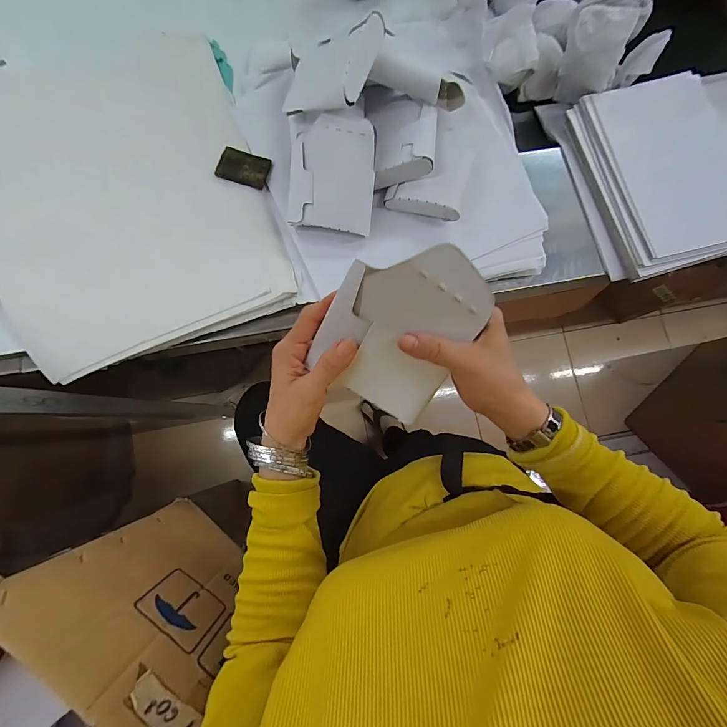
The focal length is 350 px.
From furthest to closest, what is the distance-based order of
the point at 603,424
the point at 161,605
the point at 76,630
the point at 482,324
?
the point at 603,424
the point at 161,605
the point at 76,630
the point at 482,324

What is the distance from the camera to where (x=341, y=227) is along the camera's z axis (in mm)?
491

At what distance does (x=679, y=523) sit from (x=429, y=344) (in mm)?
232

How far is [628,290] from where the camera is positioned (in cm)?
125.6

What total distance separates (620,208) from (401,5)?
20.03 inches

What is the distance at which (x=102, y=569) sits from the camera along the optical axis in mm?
356

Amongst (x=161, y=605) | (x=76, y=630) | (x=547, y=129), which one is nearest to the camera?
(x=76, y=630)

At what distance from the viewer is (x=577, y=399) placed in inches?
50.69

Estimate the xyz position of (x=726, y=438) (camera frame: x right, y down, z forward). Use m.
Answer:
(1.070, 0.220, 1.046)

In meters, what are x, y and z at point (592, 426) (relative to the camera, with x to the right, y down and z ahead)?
(0.823, 0.226, 1.278)

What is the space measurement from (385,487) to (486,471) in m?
0.124

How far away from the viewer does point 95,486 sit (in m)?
1.180

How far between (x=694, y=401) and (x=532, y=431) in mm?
1272

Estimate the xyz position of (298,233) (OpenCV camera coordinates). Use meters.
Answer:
(-0.095, -0.190, 0.519)

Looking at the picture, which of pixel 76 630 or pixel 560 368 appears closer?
pixel 76 630

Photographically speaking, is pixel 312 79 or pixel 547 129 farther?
pixel 547 129

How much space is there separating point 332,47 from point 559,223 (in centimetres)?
43.3

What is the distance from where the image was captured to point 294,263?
51.6cm

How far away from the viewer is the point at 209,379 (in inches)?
49.69

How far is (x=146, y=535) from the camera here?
435mm

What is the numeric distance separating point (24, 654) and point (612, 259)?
2.650 ft

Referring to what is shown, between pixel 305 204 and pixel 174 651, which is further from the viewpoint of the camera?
pixel 305 204

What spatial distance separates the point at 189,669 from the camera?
32.4 cm
